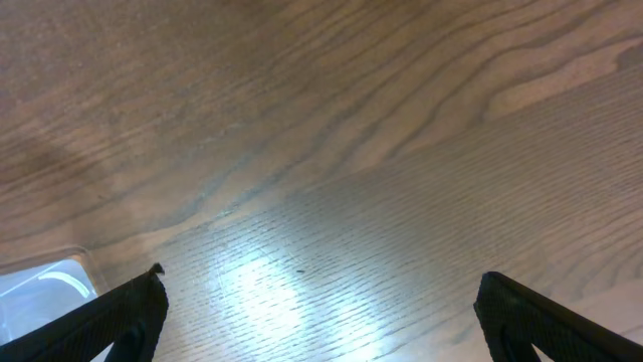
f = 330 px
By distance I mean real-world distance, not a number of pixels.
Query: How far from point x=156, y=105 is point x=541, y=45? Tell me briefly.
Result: roughly 27.5 cm
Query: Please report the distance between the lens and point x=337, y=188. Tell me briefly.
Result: About 24.7 cm.
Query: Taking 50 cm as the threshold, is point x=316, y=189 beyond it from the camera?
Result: Nope.
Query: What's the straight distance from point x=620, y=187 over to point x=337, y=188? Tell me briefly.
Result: Roughly 22.7 cm.
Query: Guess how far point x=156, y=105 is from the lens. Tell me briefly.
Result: 22.6 cm, roughly.
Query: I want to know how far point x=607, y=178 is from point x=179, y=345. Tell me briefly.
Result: They're about 37.3 cm apart.
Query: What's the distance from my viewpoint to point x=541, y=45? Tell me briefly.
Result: Its depth is about 22.9 cm.
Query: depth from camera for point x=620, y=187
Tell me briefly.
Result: It's 25.7 cm away.
